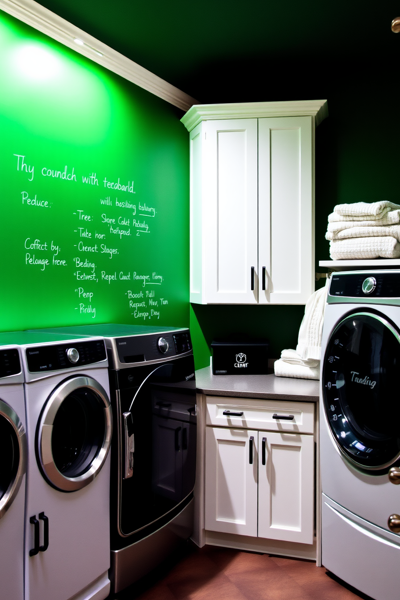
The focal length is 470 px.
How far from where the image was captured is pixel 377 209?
2.26 metres

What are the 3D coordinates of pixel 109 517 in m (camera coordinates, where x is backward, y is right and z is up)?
(-1.95, -0.37, -0.90)

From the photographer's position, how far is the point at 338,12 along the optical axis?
7.62 feet

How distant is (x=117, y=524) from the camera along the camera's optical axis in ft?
6.45

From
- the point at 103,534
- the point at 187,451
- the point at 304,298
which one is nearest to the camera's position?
the point at 103,534

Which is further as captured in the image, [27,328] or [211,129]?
[211,129]

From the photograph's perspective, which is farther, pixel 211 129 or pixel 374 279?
pixel 211 129

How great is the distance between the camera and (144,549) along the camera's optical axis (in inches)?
83.2

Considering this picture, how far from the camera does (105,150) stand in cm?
263

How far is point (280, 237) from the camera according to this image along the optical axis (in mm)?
2885

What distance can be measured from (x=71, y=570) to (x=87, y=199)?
1.73 metres

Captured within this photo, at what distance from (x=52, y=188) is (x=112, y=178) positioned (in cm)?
44

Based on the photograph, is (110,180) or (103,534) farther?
(110,180)

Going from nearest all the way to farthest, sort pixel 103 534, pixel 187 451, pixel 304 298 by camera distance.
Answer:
pixel 103 534 → pixel 187 451 → pixel 304 298

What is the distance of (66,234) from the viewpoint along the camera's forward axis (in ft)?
7.90

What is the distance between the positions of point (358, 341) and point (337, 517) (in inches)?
32.9

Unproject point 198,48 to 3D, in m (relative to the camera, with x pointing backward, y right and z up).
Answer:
(-2.64, -0.01, 1.40)

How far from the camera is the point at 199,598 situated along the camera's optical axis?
2119mm

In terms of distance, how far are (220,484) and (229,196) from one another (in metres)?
1.68

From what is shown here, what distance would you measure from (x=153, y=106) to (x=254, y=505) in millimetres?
2413

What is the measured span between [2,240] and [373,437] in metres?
1.82

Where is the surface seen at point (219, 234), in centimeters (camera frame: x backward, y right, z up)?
(-296, 12, 41)

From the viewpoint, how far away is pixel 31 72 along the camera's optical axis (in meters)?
2.20
